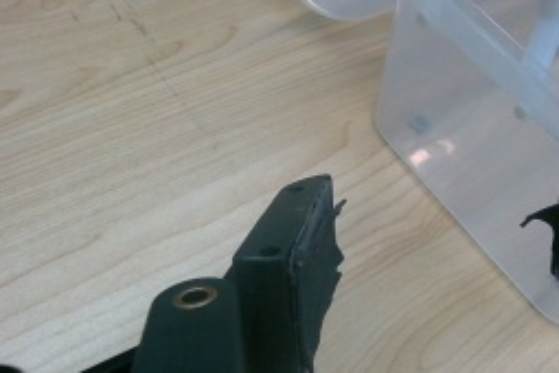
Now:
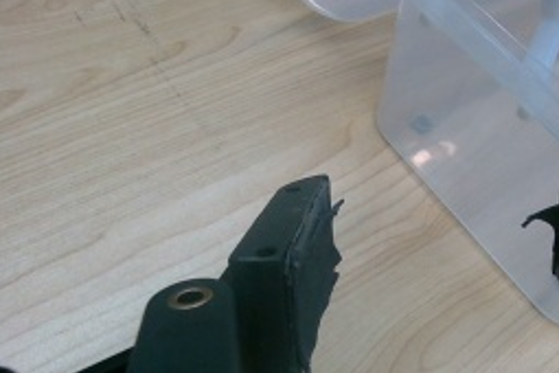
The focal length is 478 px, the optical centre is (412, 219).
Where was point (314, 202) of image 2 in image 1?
[317, 202]
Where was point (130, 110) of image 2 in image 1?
[127, 110]
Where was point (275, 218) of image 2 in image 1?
on the gripper
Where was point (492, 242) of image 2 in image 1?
[490, 241]
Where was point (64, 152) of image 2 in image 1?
[61, 152]
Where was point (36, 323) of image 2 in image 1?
[32, 324]
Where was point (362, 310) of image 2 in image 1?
[360, 310]
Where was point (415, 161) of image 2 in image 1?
[413, 160]
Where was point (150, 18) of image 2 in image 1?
[146, 18]
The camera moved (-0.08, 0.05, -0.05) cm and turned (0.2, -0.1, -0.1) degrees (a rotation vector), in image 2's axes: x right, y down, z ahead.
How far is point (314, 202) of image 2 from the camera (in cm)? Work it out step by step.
Match in image 1: (317, 202)
Lens distortion: small
Corrected for the turn = (317, 202) rotated by (-0.2, 0.1, 0.1) degrees = (318, 204)
Parallax in x = 318 − 314 = 4 px, too small to triangulate
Estimated depth ≈ 9.5 cm
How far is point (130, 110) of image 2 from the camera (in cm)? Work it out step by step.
Match in image 1: (127, 110)
Lens distortion: small
Corrected for the turn = (127, 110) rotated by (-0.2, 0.1, 0.1) degrees = (129, 111)
Parallax in x = 129 − 130 = -1 px, too small to triangulate
Estimated depth ≈ 24.4 cm
